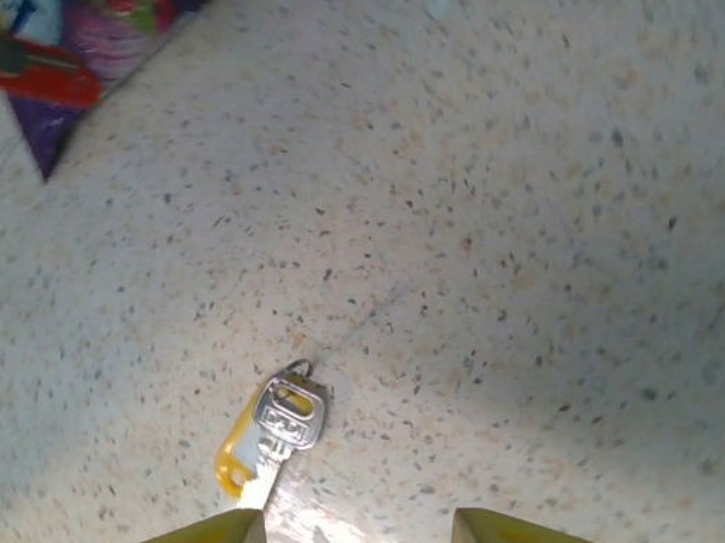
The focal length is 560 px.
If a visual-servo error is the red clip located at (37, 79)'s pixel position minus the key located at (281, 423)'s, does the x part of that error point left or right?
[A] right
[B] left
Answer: B
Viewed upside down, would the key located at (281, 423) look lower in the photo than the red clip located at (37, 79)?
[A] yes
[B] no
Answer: B
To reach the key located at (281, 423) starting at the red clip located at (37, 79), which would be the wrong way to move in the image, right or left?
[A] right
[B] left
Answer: B
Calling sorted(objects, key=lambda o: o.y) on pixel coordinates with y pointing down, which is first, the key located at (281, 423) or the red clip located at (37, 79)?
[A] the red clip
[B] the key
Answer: A
